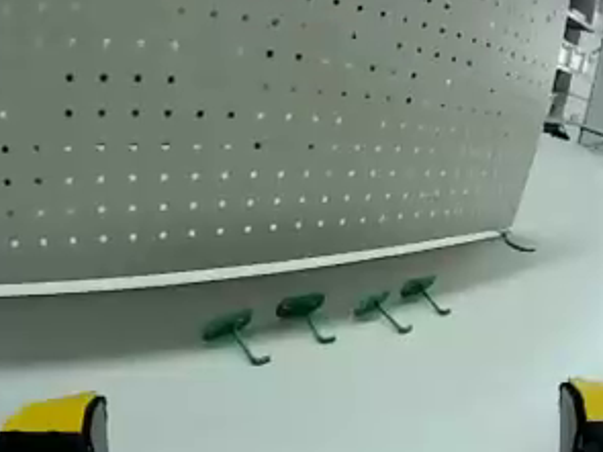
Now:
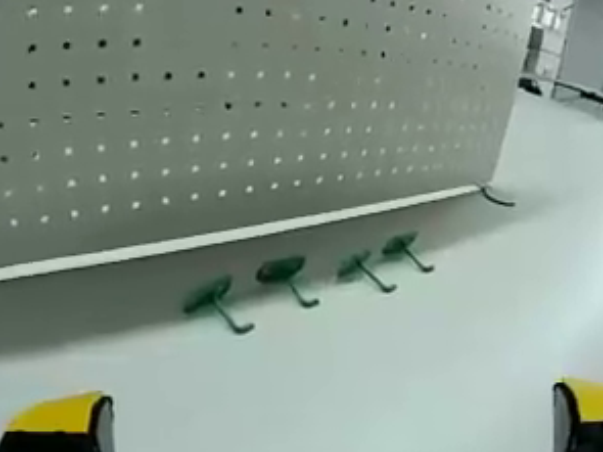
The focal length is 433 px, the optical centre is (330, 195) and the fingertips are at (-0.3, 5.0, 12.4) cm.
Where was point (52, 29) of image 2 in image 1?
[89, 60]
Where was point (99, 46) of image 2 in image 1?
[134, 80]
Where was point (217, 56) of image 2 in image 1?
[248, 97]
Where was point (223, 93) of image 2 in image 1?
[252, 132]
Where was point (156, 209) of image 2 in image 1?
[182, 240]
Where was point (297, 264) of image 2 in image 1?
[316, 302]
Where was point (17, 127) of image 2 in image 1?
[52, 151]
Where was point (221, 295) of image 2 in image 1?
[240, 326]
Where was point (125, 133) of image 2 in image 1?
[156, 166]
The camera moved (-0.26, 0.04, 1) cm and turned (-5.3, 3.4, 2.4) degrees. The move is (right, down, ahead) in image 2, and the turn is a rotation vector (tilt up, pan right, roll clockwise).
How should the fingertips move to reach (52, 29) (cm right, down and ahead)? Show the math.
In image 1: (89, 60)
Lens distortion: too large to triangulate
Depth by eye ≈ 23.1 cm
Right of the camera ≈ -18.7 cm
Down from the camera ≈ -11.1 cm
From the fingertips = (right, down, depth) − fingertips = (-18.7, -11.1, 23.1) − (-0.3, 5.0, 12.4) = (-18.4, -16.1, 10.7) cm
Is that point where the fingertips would close? no
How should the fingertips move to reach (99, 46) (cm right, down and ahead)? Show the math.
In image 1: (134, 80)
Lens distortion: too large to triangulate
Depth by eye ≈ 25.8 cm
Right of the camera ≈ -16.1 cm
Down from the camera ≈ -10.4 cm
From the fingertips = (right, down, depth) − fingertips = (-16.1, -10.4, 25.8) − (-0.3, 5.0, 12.4) = (-15.8, -15.4, 13.4) cm
Is that point where the fingertips would close? no
